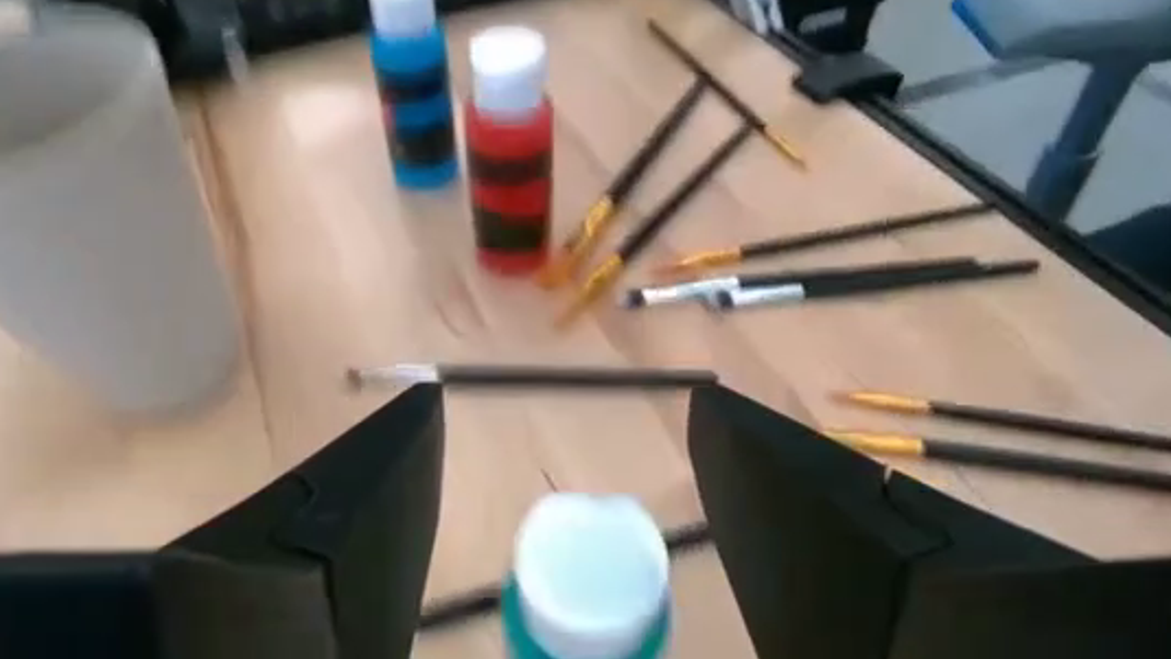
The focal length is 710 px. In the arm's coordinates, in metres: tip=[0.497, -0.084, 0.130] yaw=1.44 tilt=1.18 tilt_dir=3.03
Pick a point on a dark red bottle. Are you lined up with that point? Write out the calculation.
Dark red bottle: at (506, 141)
Going straight down, the gripper lands at: (574, 513)
Error right in the image ≈ -0.013 m
Error up in the image ≈ 0.161 m
Image right, in the arm's axes = (cos(yaw), sin(yaw)) = (cos(1.44), sin(1.44)) = (0.130, 0.991)
Image up, in the arm's axes = (-sin(yaw), cos(yaw)) = (-0.991, 0.130)
Move = error right × image right + error up × image up = -0.013 × (0.130, 0.991) + 0.161 × (-0.991, 0.130) = (-0.161, 0.008) m
New position = tip + move = (0.497, -0.084) + (-0.161, 0.008) = (0.336, -0.076) m
Length of the move = √((-0.161)² + 0.008²) = 0.161 m
Lined up (within 0.02 m)? 0.161 ≥ 0.02, so no
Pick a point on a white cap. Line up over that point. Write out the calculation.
White cap: at (587, 581)
Going straight down, the gripper lands at: (574, 513)
Error right in the image ≈ 0.002 m
Error up in the image ≈ -0.012 m
Image right, in the arm's axes = (cos(yaw), sin(yaw)) = (cos(1.44), sin(1.44)) = (0.130, 0.991)
Image up, in the arm's axes = (-sin(yaw), cos(yaw)) = (-0.991, 0.130)
Move = error right × image right + error up × image up = 0.002 × (0.130, 0.991) + (-0.012) × (-0.991, 0.130) = (0.012, 0.000) m
New position = tip + move = (0.497, -0.084) + (0.012, 0.000) = (0.509, -0.084) m
Length of the move = √(0.012² + 0.000²) = 0.012 m
Lined up to begin with (within 0.02 m)? 0.012 < 0.02, so yes
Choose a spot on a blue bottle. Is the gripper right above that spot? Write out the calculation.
Blue bottle: at (410, 73)
Going straight down, the gripper lands at: (574, 513)
Error right in the image ≈ -0.054 m
Error up in the image ≈ 0.221 m
Image right, in the arm's axes = (cos(yaw), sin(yaw)) = (cos(1.44), sin(1.44)) = (0.130, 0.991)
Image up, in the arm's axes = (-sin(yaw), cos(yaw)) = (-0.991, 0.130)
Move = error right × image right + error up × image up = -0.054 × (0.130, 0.991) + 0.221 × (-0.991, 0.130) = (-0.226, -0.025) m
New position = tip + move = (0.497, -0.084) + (-0.226, -0.025) = (0.271, -0.109) m
Length of the move = √((-0.226)² + (-0.025)²) = 0.227 m
Lined up (within 0.02 m)? 0.227 ≥ 0.02, so no
